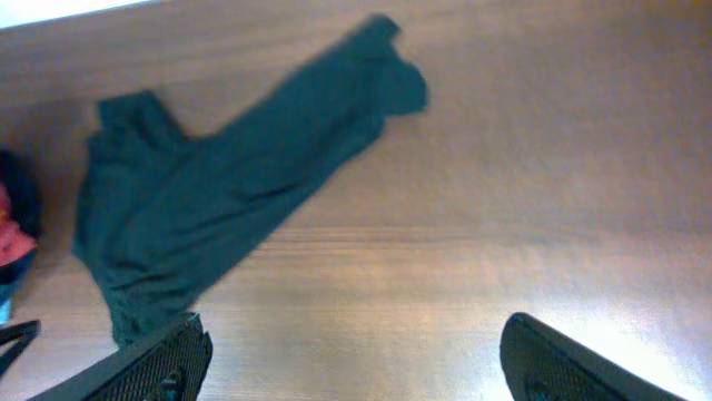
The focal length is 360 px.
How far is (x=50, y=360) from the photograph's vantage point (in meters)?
0.505

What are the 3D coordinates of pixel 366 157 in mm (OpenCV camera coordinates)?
(18, -55, 472)

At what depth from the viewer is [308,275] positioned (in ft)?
1.510

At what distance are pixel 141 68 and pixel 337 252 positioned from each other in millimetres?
423

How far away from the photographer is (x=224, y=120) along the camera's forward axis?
1.696 feet

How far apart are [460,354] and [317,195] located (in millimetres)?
258

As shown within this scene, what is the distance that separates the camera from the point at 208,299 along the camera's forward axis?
478 millimetres

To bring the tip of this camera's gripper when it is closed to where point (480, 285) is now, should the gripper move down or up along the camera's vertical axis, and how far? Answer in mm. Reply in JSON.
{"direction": "down", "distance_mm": 66}

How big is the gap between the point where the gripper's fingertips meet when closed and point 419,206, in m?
0.366

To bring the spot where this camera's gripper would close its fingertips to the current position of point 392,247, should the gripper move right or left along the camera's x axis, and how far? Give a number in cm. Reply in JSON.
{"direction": "right", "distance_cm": 4.9}

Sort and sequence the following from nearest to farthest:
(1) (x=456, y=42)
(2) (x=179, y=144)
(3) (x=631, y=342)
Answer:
1. (3) (x=631, y=342)
2. (1) (x=456, y=42)
3. (2) (x=179, y=144)

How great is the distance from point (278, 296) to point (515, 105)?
0.385m

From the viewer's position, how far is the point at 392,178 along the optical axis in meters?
0.462

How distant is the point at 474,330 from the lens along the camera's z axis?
41.6cm

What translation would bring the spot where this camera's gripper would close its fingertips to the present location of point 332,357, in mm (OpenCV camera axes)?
(-25, 157, 345)

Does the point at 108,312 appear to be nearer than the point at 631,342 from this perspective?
No

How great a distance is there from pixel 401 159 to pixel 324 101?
0.438ft

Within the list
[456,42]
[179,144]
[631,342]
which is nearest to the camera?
[631,342]

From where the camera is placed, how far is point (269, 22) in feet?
1.739

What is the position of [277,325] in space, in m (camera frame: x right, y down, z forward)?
(-0.095, 0.160, 0.457)

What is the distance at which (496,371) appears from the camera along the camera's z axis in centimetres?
40.5

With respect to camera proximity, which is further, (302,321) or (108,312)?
(108,312)

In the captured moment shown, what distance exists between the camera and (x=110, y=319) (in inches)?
19.65

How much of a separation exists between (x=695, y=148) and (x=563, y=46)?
0.620ft

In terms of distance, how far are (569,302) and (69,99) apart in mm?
769

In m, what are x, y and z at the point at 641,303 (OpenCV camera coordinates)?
(0.316, 0.114, 0.391)
